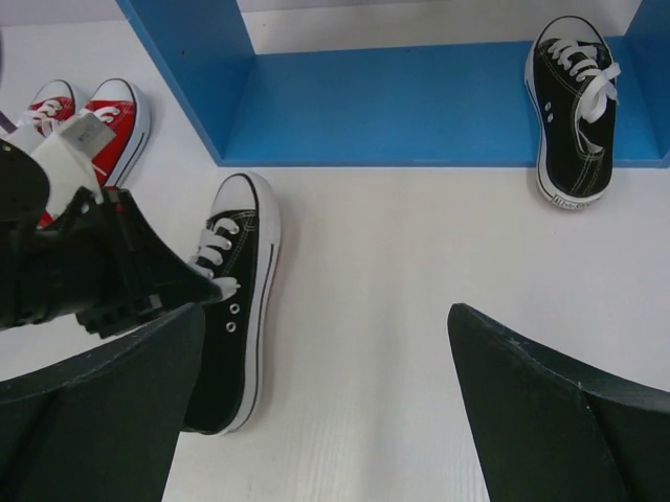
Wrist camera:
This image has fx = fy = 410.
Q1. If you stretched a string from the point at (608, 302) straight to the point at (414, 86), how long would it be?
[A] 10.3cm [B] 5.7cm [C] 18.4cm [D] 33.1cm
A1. [D]

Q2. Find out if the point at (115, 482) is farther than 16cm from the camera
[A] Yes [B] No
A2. [B]

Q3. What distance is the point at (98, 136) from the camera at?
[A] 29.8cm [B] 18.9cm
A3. [A]

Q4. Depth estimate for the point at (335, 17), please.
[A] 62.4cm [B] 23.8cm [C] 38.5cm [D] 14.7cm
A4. [A]

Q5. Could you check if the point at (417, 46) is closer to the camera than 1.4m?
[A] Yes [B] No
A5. [A]

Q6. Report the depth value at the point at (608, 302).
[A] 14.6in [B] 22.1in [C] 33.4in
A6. [A]

